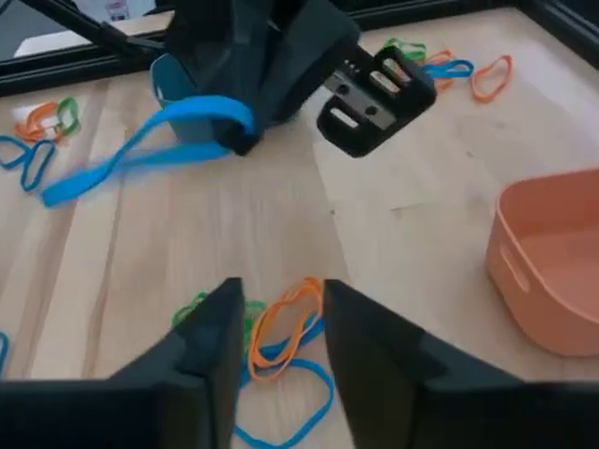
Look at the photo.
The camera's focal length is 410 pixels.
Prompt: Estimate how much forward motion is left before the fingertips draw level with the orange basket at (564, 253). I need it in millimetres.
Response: 156 mm.

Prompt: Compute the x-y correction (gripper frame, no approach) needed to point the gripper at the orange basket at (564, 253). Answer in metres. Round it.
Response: Right: 0.21 m, down: 0.06 m.

